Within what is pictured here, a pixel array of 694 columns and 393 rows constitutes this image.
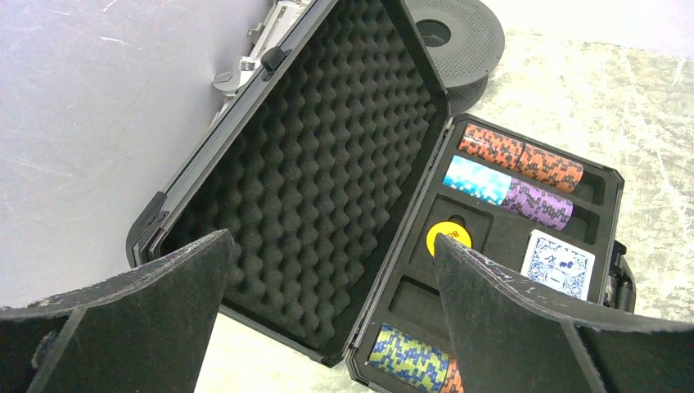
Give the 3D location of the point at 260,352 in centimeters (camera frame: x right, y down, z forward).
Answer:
(-9.3, 16.7, 38.3)

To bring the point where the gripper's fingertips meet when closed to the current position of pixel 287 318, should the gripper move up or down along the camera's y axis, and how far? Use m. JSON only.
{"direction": "down", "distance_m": 0.086}

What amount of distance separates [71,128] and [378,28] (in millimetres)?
309

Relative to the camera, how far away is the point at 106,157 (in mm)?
369

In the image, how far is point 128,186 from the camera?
41.1cm

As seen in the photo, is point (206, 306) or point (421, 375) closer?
point (206, 306)

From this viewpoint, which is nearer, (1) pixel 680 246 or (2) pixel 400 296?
(2) pixel 400 296

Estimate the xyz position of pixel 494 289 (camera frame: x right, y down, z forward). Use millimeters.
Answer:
(38, 23, 89)

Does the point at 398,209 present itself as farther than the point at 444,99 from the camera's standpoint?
No

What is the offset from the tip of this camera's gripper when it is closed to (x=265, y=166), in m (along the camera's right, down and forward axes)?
(-0.057, -0.043, 0.128)

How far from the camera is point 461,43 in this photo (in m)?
0.476

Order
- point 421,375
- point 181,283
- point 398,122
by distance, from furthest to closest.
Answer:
1. point 398,122
2. point 421,375
3. point 181,283

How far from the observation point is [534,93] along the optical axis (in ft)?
1.721

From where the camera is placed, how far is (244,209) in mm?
267

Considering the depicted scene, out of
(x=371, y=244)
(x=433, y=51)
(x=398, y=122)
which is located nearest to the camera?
(x=371, y=244)

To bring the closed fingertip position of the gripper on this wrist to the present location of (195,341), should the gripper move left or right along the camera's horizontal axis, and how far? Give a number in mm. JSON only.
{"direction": "left", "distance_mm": 43}

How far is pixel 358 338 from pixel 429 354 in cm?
6.6

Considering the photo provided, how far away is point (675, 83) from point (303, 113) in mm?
598

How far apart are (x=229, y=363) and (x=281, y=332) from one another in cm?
13.0

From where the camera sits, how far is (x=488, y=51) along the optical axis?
468 millimetres

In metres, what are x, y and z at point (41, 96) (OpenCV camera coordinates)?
(-0.252, -0.085, 0.288)

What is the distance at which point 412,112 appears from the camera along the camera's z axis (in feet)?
1.371

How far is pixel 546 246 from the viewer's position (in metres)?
0.366

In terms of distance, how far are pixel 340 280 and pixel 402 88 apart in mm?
223

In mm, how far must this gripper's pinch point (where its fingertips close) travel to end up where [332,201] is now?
188

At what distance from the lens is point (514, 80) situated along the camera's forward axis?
0.534m

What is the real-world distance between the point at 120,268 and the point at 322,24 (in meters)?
0.373
